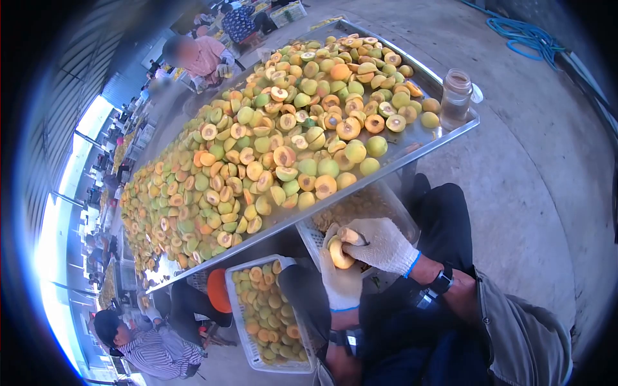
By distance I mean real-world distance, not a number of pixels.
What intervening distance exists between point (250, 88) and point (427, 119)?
0.688m

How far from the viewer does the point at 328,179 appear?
0.573 m

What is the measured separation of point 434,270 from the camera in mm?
300

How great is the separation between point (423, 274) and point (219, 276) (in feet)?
3.402

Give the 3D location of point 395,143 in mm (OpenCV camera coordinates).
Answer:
(212, -171, 576)

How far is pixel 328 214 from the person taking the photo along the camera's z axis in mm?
971

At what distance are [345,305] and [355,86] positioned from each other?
0.697 m

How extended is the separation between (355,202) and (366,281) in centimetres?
38.5

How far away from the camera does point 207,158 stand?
2.041ft

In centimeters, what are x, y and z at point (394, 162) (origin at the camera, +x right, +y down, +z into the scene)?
(18.2, -9.8, 50.7)

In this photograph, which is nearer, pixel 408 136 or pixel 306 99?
pixel 408 136

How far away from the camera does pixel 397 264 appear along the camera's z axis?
0.313m

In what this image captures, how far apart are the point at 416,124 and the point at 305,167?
0.392m

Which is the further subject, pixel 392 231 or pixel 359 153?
pixel 359 153

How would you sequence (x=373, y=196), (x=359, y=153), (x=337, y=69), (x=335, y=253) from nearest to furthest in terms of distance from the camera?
(x=335, y=253) → (x=359, y=153) → (x=337, y=69) → (x=373, y=196)

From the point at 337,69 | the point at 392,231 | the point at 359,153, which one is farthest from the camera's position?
the point at 337,69

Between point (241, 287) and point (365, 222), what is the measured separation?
0.775m

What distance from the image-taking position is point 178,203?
679mm

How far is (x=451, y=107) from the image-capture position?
0.441 metres

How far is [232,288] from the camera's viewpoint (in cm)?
80.4

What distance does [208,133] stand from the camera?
629mm

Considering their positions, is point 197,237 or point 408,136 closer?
point 408,136

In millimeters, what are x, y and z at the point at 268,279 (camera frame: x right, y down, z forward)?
(-249, 340, 767)
